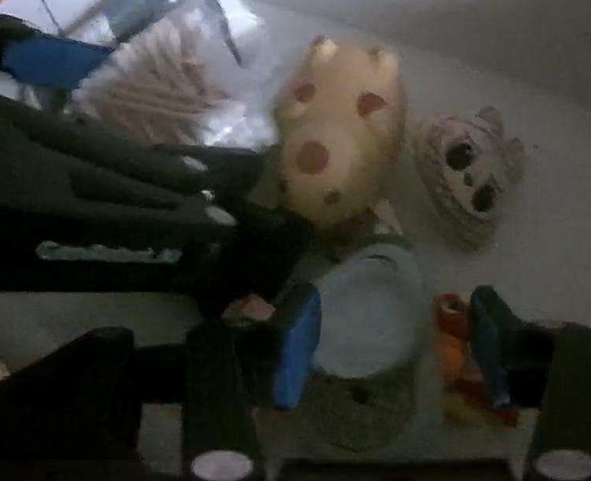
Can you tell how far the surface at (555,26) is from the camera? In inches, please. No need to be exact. Its depth is about 8 in.
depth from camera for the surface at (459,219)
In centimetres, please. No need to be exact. Around 21 cm.
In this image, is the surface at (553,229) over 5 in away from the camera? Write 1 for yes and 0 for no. 1
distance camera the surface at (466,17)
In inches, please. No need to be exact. About 9 in from the camera.
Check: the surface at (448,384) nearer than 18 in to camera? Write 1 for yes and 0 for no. 1
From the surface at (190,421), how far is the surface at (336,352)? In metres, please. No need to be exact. Looks like 0.08 m.
